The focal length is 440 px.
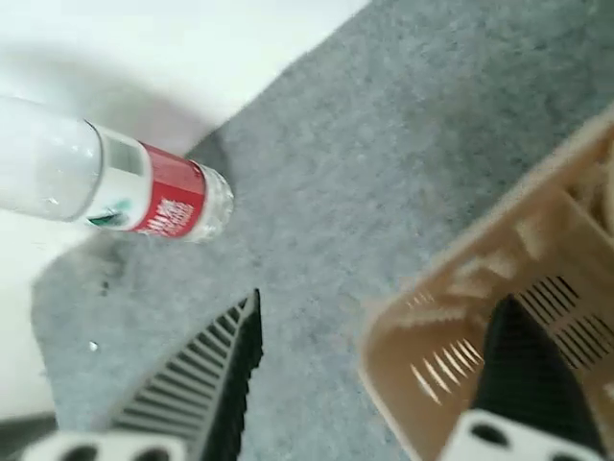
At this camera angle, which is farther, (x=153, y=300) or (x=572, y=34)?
(x=153, y=300)

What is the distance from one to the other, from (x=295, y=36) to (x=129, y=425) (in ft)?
0.895

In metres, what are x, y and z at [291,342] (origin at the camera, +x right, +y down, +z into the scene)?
(-0.003, 0.074, 0.276)

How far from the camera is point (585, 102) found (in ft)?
0.727

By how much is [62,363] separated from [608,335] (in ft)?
1.194

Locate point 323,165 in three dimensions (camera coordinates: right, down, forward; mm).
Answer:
(17, -38, 279)

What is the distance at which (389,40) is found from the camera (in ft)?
0.883

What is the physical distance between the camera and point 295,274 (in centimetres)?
27.9

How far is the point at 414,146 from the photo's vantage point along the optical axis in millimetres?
254

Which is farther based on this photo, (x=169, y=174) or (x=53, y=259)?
(x=53, y=259)

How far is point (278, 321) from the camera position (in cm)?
28.1

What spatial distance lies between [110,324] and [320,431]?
0.177 meters

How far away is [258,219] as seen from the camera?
29.4 centimetres

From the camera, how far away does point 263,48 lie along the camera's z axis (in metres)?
0.299

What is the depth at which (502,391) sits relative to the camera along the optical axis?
8.5 cm

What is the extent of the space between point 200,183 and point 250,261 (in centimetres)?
6.1

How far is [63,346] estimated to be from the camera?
0.347 m

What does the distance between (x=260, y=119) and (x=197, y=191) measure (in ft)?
0.222

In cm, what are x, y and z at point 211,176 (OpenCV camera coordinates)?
(-5.8, -3.3, 29.6)

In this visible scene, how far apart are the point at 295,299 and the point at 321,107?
0.125m
